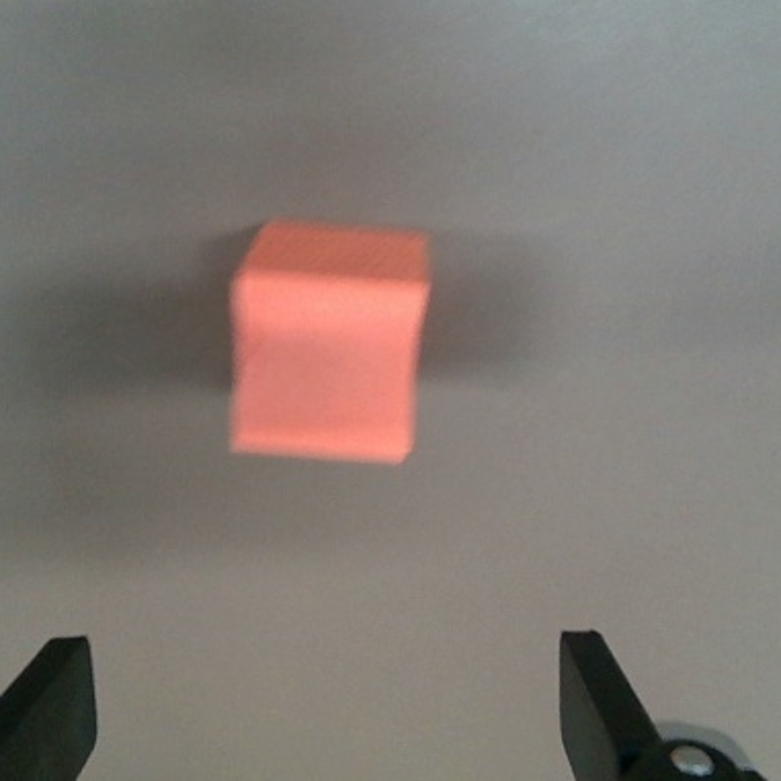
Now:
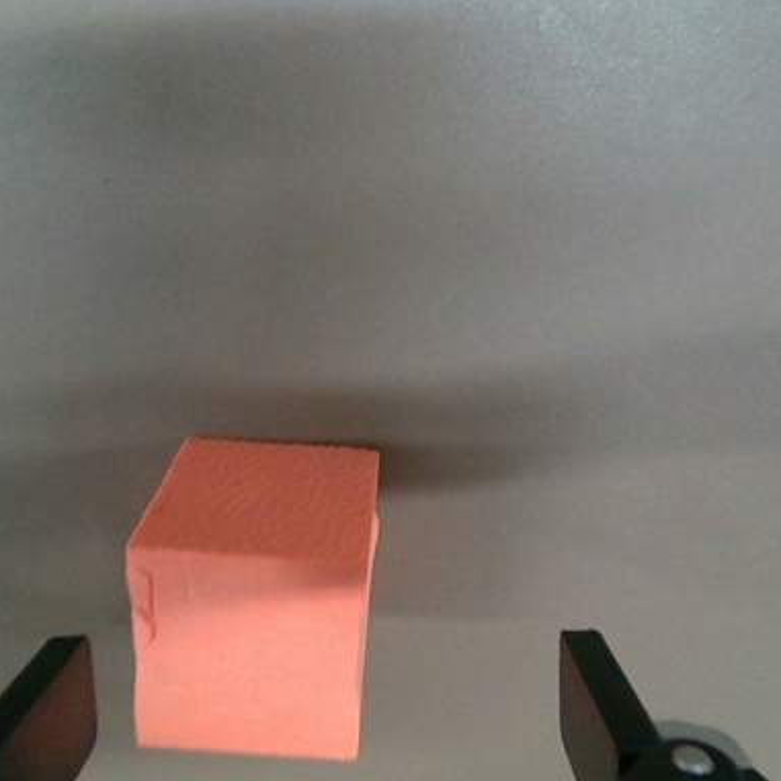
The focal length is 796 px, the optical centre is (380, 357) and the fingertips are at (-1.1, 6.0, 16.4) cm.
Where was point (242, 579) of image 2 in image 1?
[326, 299]
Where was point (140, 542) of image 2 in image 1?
[248, 268]
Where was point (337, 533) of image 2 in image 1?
[397, 273]
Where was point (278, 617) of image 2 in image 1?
[352, 331]
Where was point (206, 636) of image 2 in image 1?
[295, 346]
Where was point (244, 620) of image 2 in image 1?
[326, 332]
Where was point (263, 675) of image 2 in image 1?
[337, 380]
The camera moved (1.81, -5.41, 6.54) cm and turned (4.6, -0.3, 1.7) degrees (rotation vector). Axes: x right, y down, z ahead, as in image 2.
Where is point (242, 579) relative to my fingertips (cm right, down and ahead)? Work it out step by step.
In image 1: (326, 299)
Lens distortion: small
Corrected for the turn = (326, 299) rotated by (-4.6, 0.3, -1.7) degrees = (330, 365)
Parallax in y = 365 - 579 = -214 px
Pixels from centre = 365 - 357 = 8 px
Depth = (focal length * move down - pixels from centre * move ahead) / parallax = (796 * (-5.41) - 8 * 6.54) / (-214) = (-4306.36 - 52.32) / (-214) = -4358.68 / (-214) = 20.4 cm
Right of the camera = (x - centre x) * depth / focal length = (242 - 380) * 20.4 / 796 = -3.5 cm
Down from the camera = (y - centre y) * depth / focal length = (579 - 357) * 20.4 / 796 = 5.7 cm
Offset = (right, down, depth) - fingertips = (-3.5, 5.7, 20.4) - (-1.1, 6.0, 16.4) = (-2.4, -0.3, 4.0) cm
Would the fingertips close on that exact spot? no
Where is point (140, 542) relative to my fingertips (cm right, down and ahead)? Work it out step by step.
In image 1: (248, 268)
Lens distortion: small
Corrected for the turn = (248, 268) rotated by (-4.6, 0.3, -1.7) degrees = (251, 336)
Parallax in y = 336 - 542 = -206 px
Pixels from centre = 336 - 357 = -21 px
Depth = (focal length * move down - pixels from centre * move ahead) / parallax = (796 * (-5.41) - (-21) * 6.54) / (-206) = (-4306.36 - (-137.34)) / (-206) = -4169.02 / (-206) = 20.2 cm
Right of the camera = (x - centre x) * depth / focal length = (140 - 380) * 20.2 / 796 = -6.1 cm
Down from the camera = (y - centre y) * depth / focal length = (542 - 357) * 20.2 / 796 = 4.7 cm
Offset = (right, down, depth) - fingertips = (-6.1, 4.7, 20.2) - (-1.1, 6.0, 16.4) = (-5.0, -1.3, 3.8) cm
Would the fingertips close on that exact spot? no
